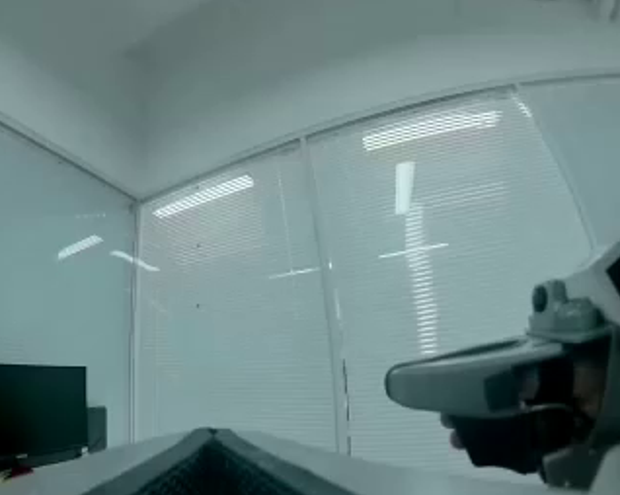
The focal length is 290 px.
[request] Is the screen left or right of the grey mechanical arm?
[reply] Left
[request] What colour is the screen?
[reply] The screen is black.
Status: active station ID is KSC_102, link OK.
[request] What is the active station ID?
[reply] The active station ID is KSC_102.
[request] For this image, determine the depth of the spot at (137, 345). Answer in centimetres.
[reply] approximately 148 cm
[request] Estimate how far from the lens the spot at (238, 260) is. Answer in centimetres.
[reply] approximately 154 cm
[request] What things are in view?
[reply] Monitor, glass walls with blinds, light reflections, mechanical arm, dark mesh-like object
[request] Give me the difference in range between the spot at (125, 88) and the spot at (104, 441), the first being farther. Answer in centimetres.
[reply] approximately 102 cm
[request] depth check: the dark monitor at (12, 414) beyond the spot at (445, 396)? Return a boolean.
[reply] true
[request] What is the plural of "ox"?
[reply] The plural of "ox" is "oxen".
